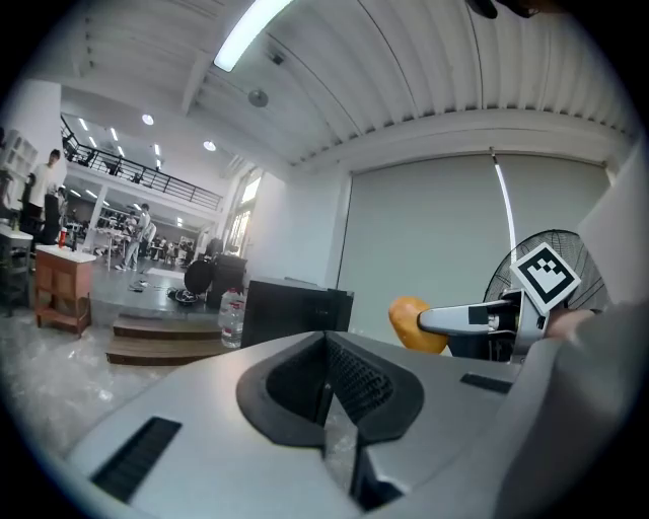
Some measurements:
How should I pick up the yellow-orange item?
Grip it gently around its sides
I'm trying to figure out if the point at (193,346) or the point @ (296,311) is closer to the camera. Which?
the point @ (296,311)
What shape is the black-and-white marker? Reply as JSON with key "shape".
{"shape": "square"}
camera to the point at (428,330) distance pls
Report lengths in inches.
5.6 inches
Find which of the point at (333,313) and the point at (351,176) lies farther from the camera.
the point at (351,176)
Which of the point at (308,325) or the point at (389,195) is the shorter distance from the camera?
the point at (308,325)
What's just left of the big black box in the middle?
Clear plastic water bottles
